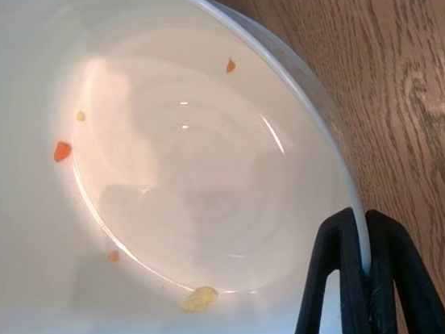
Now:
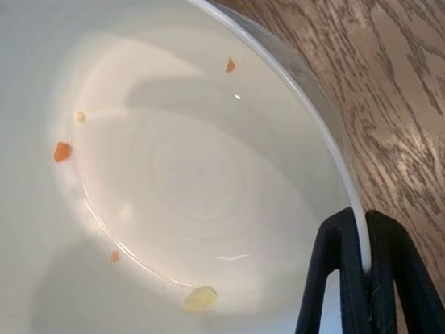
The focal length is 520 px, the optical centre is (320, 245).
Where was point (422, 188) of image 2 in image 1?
out of view
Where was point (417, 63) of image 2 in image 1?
out of view
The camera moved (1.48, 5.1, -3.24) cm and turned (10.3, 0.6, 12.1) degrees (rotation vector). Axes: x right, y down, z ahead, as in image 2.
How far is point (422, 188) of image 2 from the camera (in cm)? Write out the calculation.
Match in image 1: out of view, so can't triangulate
Depth by eye: about 58.0 cm
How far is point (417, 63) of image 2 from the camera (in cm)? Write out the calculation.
Match in image 1: out of view, so can't triangulate
Depth by eye: about 56.1 cm
